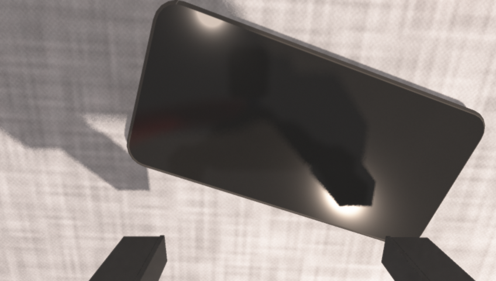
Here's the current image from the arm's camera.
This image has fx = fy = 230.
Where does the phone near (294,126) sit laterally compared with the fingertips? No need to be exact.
10 millimeters right
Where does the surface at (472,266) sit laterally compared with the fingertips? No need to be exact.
115 millimeters right
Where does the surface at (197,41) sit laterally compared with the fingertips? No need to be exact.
31 millimeters left
